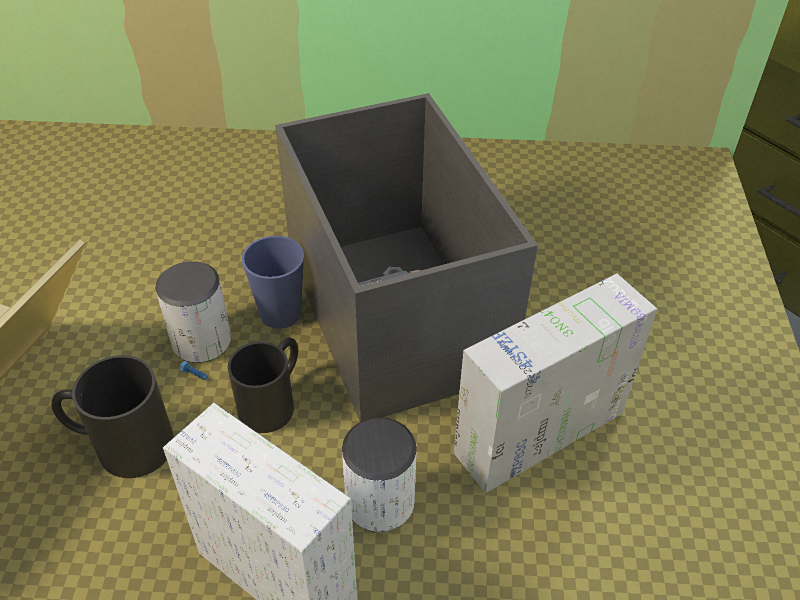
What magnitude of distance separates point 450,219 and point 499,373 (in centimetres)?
33.5

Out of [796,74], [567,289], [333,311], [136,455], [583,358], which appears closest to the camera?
[583,358]

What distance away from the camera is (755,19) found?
1.214 metres

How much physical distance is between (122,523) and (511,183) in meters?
0.739

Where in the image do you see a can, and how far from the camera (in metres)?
[194,311], 0.991 metres

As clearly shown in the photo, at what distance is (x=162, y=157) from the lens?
1345 millimetres

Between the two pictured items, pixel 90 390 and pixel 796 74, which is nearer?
pixel 90 390

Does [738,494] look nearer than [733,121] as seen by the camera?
Yes

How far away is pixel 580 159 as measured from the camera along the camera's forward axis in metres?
1.350

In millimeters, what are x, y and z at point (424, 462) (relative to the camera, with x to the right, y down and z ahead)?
(28, 183, 965)

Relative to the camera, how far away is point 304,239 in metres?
1.043

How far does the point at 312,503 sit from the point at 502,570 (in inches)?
10.55

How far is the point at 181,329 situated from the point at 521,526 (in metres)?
0.450

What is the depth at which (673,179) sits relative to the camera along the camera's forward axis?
1.317 meters

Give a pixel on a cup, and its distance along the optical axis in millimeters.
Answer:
[277,290], 1038 millimeters

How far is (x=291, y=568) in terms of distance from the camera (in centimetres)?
72.0

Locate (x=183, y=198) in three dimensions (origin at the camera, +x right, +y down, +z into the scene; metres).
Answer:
(-0.323, -0.151, 1.277)

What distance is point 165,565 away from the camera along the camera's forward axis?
878 millimetres

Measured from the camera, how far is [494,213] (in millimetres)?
960
